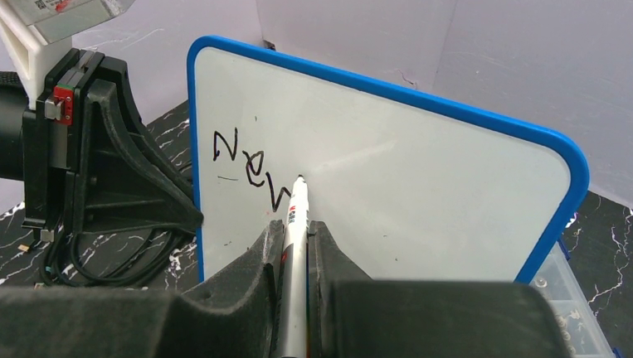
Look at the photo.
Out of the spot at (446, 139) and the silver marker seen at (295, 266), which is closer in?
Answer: the silver marker seen at (295, 266)
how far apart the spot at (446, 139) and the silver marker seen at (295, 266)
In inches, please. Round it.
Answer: 3 in
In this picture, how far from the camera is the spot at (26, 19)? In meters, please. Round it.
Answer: 0.15 m
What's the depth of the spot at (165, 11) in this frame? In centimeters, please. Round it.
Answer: 60 cm
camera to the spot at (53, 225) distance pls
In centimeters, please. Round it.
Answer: 20 cm
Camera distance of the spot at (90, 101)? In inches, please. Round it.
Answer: 7 in
